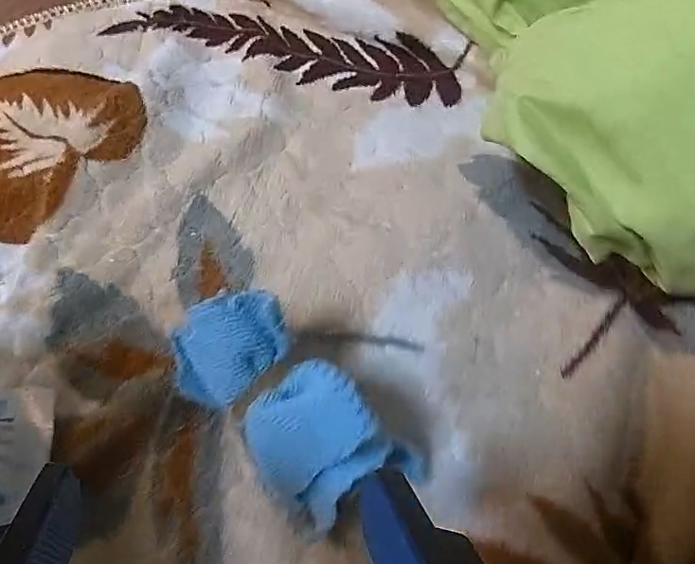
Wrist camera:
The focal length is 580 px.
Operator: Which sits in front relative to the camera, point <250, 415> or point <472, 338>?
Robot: point <250, 415>
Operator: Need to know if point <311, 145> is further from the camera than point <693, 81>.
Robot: yes
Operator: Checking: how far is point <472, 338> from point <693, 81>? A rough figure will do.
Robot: 113 mm
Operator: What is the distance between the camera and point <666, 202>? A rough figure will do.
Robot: 144 mm
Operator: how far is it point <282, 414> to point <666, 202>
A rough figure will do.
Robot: 123 mm
